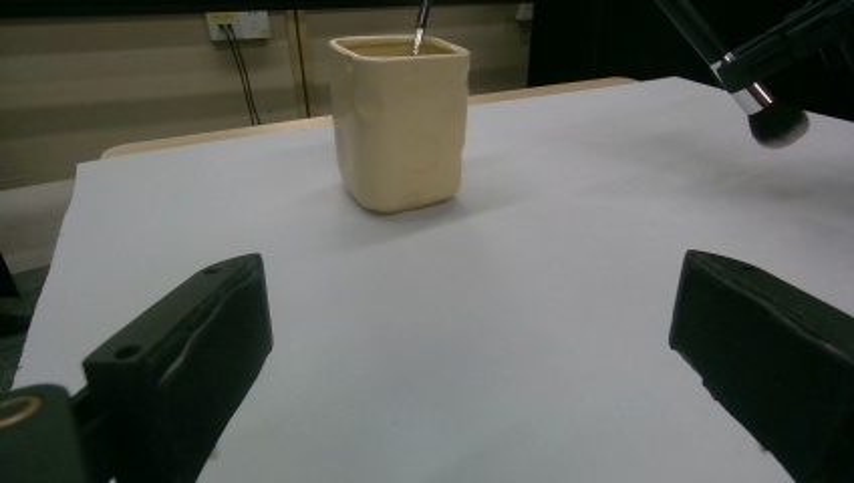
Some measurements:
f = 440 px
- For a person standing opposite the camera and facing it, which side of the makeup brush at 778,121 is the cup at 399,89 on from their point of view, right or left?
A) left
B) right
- B
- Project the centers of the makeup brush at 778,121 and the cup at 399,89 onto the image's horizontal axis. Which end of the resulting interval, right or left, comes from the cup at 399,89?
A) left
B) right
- A
